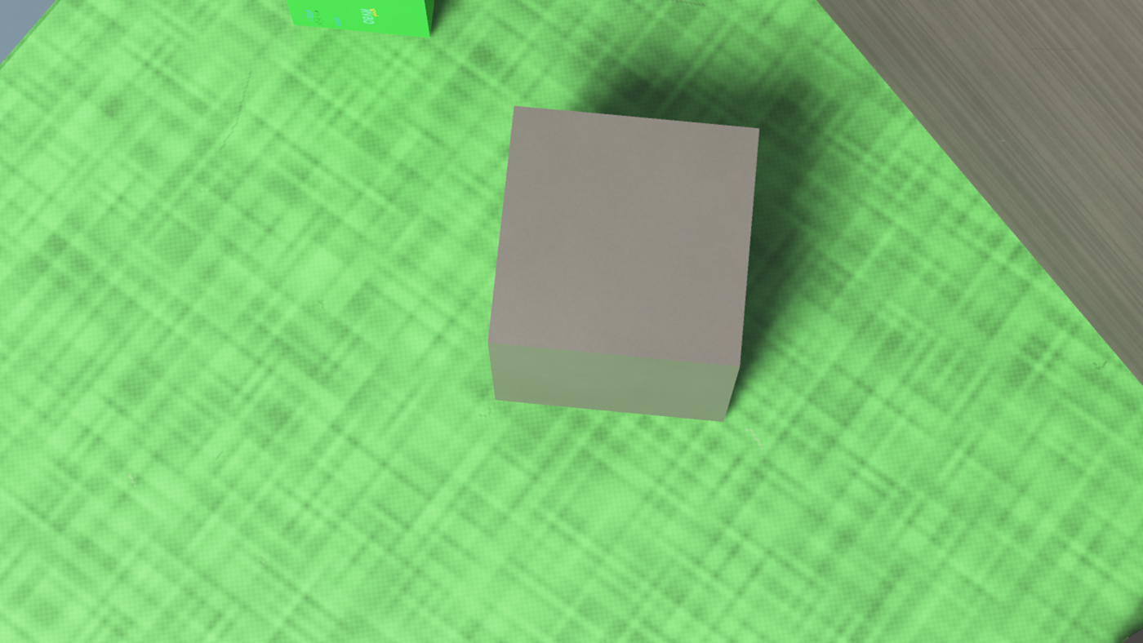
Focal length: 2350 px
What's the camera's distance to the surface at <713, 239>?
55.3 centimeters
How far from the camera would you say the block at <622, 263> is?
55.1 centimeters
camera to the surface at <672, 166> distance pls
55.7 centimeters
Quick check: how far is the block at <622, 263> from the surface at <533, 405>?
6.6 centimeters
